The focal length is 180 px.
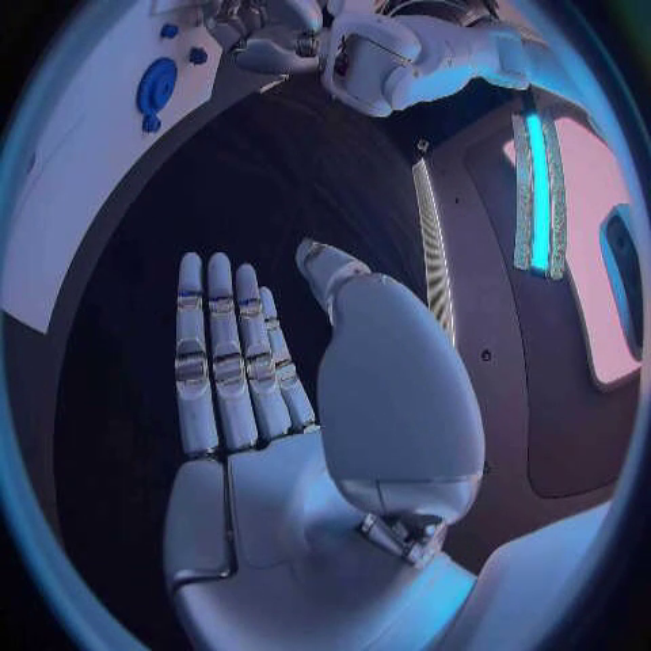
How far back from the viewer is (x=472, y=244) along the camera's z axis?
1336 mm

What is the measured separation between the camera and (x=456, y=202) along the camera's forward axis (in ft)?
4.953

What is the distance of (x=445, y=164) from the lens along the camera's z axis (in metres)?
1.639

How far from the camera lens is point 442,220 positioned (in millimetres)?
1627

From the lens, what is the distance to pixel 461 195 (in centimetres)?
146.1

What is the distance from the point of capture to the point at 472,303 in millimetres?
1272

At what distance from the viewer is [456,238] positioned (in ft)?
4.859

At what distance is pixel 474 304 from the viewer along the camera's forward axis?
1262mm
